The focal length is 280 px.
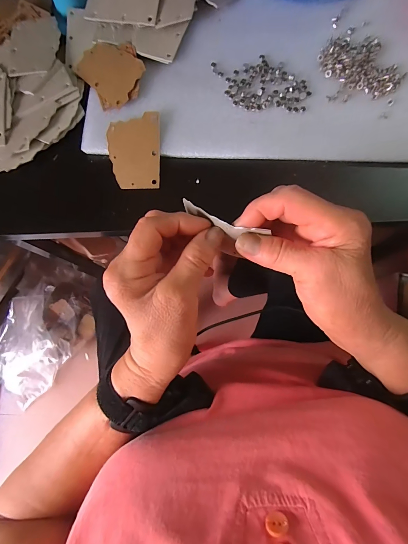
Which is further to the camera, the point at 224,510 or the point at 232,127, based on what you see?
the point at 232,127

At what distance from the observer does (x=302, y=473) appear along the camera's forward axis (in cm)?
17.9

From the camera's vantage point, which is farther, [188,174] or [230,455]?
[188,174]

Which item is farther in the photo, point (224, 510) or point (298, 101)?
point (298, 101)

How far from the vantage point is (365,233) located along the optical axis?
0.18 meters

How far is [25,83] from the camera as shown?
309 millimetres

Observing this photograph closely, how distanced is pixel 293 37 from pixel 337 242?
0.27 metres

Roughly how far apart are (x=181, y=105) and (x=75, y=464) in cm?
36.0

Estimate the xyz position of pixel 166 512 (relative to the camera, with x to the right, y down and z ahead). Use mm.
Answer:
(-23, 149, 175)

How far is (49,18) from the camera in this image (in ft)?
1.09

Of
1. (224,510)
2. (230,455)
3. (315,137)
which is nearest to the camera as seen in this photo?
(224,510)

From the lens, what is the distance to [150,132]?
0.967ft

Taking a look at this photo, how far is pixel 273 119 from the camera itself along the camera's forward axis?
0.29 m

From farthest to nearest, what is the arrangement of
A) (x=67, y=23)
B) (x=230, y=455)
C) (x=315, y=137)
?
1. (x=67, y=23)
2. (x=315, y=137)
3. (x=230, y=455)

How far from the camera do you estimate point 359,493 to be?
0.528 feet

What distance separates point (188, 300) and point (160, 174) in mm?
159

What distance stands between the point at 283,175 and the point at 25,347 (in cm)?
98.6

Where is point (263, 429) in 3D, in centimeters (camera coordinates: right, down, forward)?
(4.4, 11.5, 20.6)

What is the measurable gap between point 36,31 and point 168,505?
480mm

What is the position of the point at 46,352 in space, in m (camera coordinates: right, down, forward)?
(-0.504, 0.258, 0.904)

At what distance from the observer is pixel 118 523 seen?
0.582ft

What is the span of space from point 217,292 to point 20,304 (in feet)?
2.01

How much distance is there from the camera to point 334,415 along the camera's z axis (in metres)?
0.21
